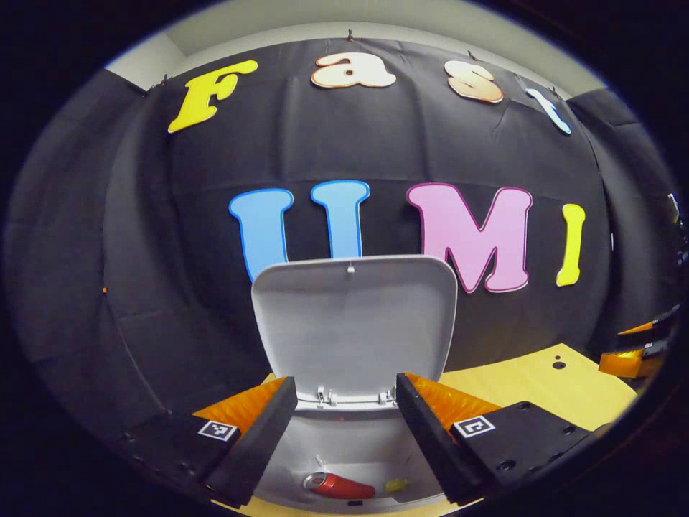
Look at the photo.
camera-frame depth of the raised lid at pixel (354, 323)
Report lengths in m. 0.20
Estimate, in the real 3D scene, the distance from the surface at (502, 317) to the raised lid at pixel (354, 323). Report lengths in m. 0.57
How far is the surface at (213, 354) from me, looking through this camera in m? 0.59
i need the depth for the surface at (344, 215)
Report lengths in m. 0.47
